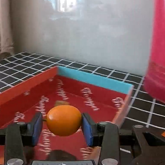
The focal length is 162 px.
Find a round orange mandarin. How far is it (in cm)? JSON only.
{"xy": [64, 121], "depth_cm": 11.6}
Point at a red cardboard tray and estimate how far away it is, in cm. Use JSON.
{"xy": [11, 98], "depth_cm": 25.0}
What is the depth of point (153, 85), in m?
0.313
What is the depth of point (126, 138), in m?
0.084
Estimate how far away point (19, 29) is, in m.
0.680
